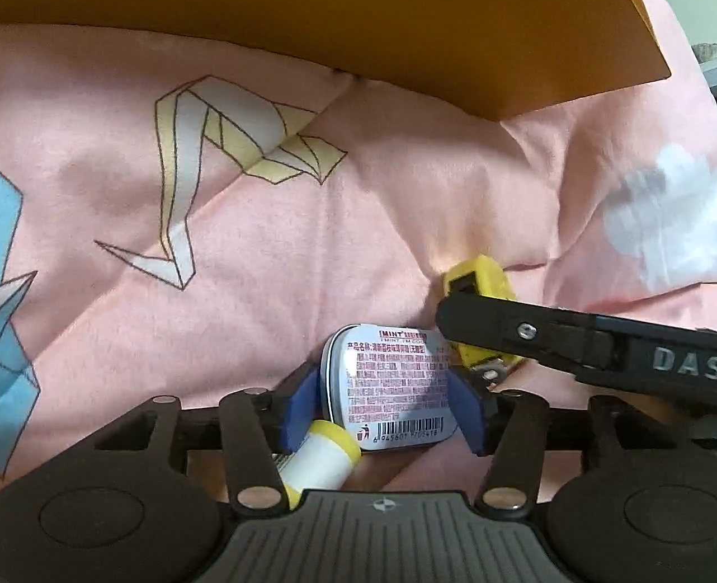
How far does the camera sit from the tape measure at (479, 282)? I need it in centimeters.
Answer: 15.4 centimeters
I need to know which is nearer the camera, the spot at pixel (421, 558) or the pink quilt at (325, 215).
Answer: The spot at pixel (421, 558)
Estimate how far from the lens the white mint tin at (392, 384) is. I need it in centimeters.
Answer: 13.5 centimeters
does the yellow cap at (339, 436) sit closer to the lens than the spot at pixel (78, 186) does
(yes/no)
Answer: No
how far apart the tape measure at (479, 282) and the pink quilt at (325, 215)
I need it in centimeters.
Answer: 6.3 centimeters
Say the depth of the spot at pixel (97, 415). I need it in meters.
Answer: 0.089 meters
